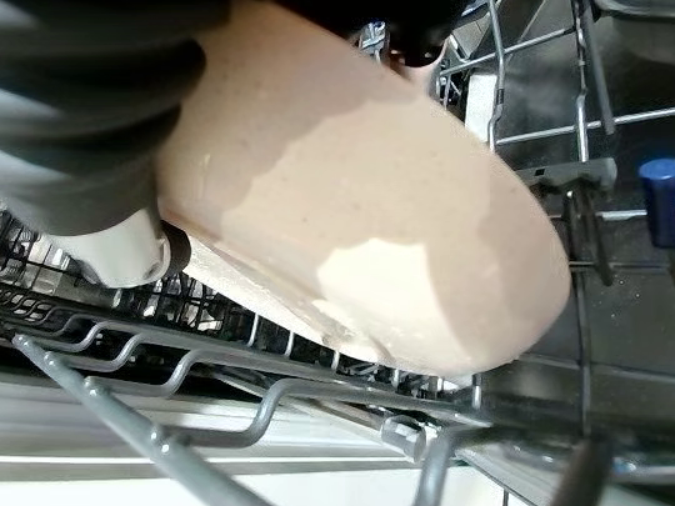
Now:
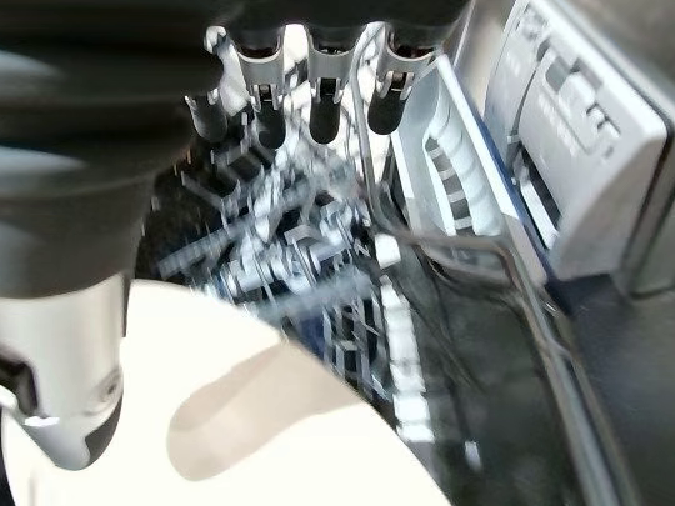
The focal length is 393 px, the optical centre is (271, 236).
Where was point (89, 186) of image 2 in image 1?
on the gripper
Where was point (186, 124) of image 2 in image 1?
on the gripper
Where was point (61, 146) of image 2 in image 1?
on the gripper
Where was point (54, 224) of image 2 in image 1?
on the gripper
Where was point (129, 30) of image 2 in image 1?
on the gripper
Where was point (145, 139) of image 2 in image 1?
on the gripper
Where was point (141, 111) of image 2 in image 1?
on the gripper
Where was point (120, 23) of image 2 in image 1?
on the gripper
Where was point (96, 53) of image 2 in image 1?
on the gripper
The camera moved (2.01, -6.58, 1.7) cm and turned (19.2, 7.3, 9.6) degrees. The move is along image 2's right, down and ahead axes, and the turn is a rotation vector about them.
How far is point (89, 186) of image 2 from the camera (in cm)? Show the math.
In image 1: it moves with the camera, so can't triangulate
Depth ≈ 5.4 cm
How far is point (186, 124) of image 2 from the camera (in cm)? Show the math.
In image 1: it moves with the camera, so can't triangulate
Depth ≈ 6.3 cm
